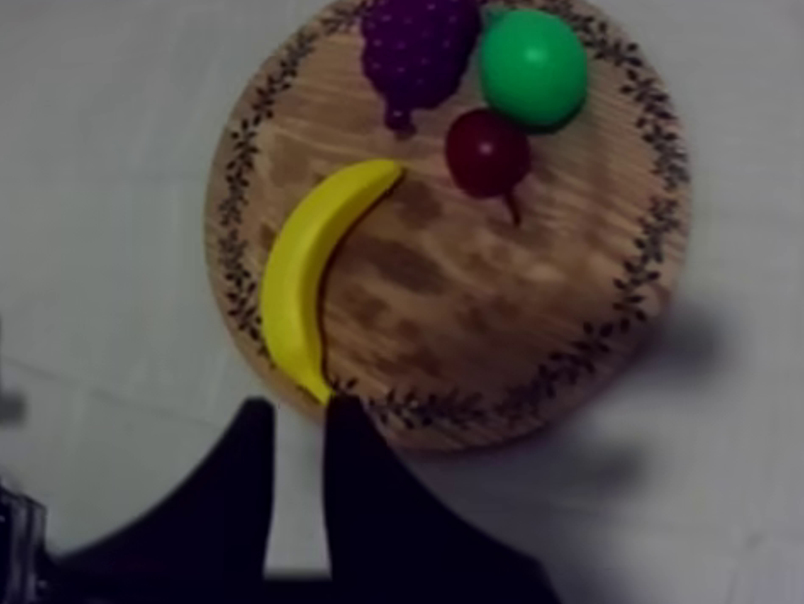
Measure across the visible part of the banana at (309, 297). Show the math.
Real size ≈ 13.0 cm
Edge pixels: (285, 375), (351, 165)
Size in pixels = √((351 - 285)² + (375 - 165)²) = 220 px
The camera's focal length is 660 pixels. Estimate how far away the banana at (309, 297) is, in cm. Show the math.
Depth = focal length × real size / size in pixels = 660 × 13.0 / 220 = 39.0 cm
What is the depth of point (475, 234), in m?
0.375
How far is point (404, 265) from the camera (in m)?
0.391
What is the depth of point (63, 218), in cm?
52.9
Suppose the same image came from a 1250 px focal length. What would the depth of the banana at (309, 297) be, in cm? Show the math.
Depth = focal length × real size / size in pixels = 1250 × 13.0 / 220 = 73.9 cm
